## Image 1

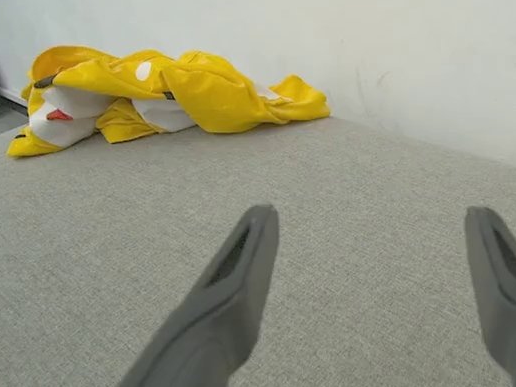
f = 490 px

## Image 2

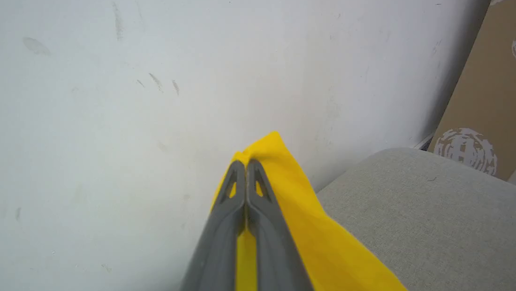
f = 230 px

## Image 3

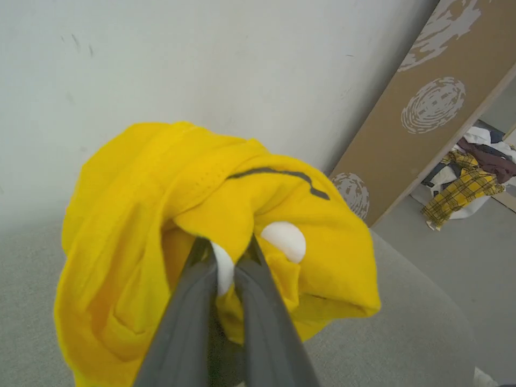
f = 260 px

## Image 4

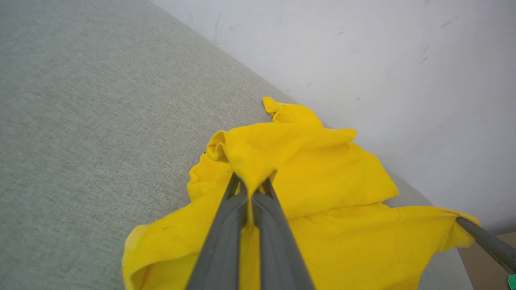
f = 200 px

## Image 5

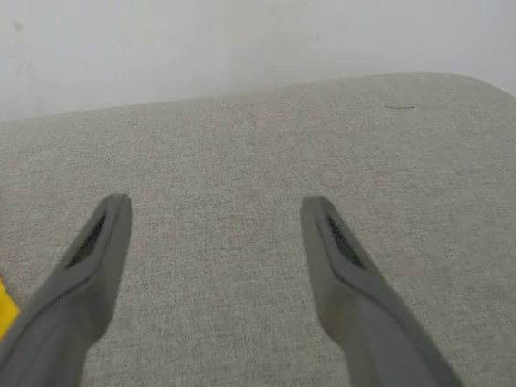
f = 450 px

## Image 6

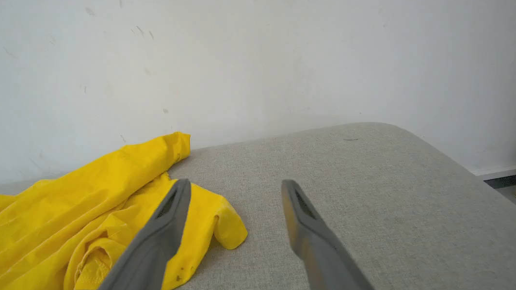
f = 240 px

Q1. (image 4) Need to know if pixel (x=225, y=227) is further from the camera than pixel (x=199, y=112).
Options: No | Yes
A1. No

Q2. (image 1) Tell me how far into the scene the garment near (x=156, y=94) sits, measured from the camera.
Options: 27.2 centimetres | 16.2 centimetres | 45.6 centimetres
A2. 45.6 centimetres

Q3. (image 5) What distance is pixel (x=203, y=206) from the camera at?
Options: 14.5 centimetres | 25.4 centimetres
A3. 25.4 centimetres

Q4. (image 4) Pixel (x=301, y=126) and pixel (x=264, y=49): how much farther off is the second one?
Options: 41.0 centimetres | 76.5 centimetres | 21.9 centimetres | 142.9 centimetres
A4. 21.9 centimetres

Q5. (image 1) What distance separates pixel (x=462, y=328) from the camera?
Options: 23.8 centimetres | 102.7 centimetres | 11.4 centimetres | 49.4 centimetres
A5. 23.8 centimetres

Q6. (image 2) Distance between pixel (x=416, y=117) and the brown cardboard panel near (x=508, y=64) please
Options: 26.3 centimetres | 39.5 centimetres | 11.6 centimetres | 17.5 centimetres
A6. 26.3 centimetres

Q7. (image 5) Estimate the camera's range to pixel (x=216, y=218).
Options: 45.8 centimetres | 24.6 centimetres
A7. 24.6 centimetres

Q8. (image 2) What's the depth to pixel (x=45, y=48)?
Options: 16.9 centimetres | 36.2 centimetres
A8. 16.9 centimetres

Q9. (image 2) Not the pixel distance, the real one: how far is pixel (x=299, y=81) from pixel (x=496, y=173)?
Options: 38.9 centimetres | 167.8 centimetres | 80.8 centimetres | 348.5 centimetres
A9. 80.8 centimetres

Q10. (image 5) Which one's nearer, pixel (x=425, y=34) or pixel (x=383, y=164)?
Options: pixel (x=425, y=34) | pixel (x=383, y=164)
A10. pixel (x=383, y=164)

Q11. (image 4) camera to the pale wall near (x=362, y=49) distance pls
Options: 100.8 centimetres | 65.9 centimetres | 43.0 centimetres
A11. 43.0 centimetres

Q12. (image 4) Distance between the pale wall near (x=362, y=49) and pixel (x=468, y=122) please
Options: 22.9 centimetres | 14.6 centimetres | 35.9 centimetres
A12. 35.9 centimetres

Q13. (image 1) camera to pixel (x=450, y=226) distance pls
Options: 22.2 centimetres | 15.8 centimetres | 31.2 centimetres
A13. 31.2 centimetres

